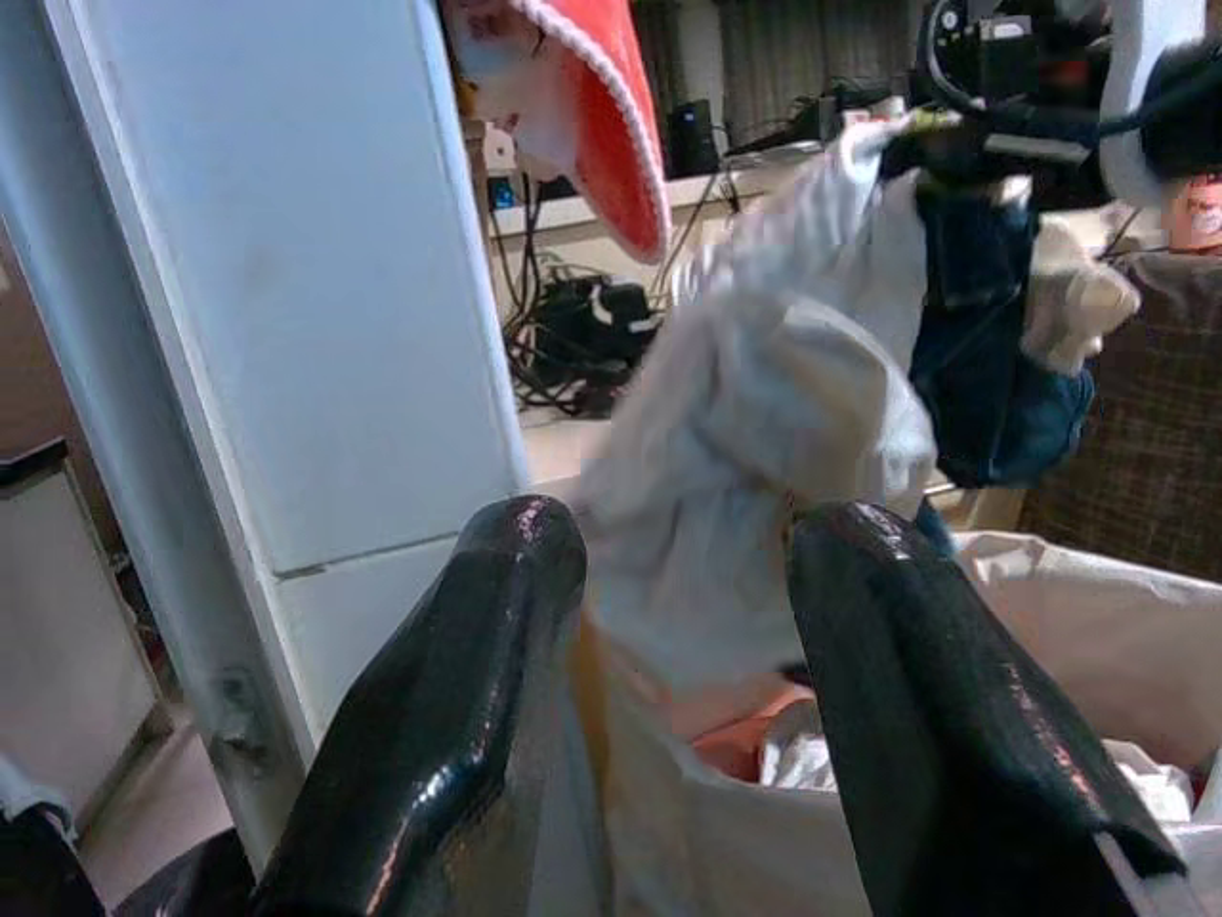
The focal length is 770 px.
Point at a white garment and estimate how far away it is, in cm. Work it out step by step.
Position in the image: (770, 400)
Opposite edges: (651, 678), (911, 182)
Size in the image = √((911 − 651)² + (678 − 182)²) = 560 px
True size ≈ 26.0 cm
Distance from the camera = focal length × true size ÷ size in the image = 770 × 26.0 ÷ 560 = 35.8 cm
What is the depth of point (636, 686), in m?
0.40
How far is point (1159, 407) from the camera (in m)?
0.59
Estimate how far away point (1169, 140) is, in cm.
27.5
